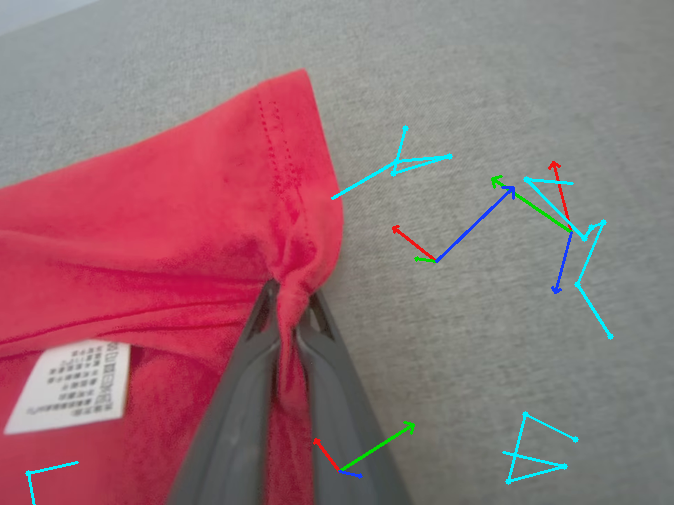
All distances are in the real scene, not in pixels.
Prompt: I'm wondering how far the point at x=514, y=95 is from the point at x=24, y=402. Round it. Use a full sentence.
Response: A straight line from the point at x=24, y=402 to the point at x=514, y=95 would be 21 cm long.

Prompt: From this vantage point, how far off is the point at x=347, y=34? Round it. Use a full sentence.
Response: The camera sees the point at x=347, y=34 at a depth of 17 cm.

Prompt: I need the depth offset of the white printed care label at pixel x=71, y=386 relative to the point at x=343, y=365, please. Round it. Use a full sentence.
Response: Depth-wise, the white printed care label at pixel x=71, y=386 exceeds the point at x=343, y=365 by 2 cm.

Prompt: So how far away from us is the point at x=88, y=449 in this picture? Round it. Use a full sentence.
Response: The camera sees the point at x=88, y=449 at a depth of 9 cm.

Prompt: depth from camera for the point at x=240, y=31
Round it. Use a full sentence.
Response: The distance between the lens and the point at x=240, y=31 is 18 cm.

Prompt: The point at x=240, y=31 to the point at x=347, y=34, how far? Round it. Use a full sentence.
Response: Going straight from the point at x=240, y=31 to the point at x=347, y=34 covers 6 cm.

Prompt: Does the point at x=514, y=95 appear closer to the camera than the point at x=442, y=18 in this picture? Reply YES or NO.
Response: YES

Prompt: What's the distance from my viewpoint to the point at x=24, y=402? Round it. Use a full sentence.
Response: The point at x=24, y=402 is at a depth of 9 cm.

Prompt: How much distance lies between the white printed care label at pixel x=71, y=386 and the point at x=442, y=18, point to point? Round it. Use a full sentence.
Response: distance from the white printed care label at pixel x=71, y=386 to the point at x=442, y=18 is roughly 22 cm

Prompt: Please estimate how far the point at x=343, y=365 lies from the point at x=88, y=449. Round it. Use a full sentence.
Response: From the point at x=343, y=365 to the point at x=88, y=449 it is 8 cm.

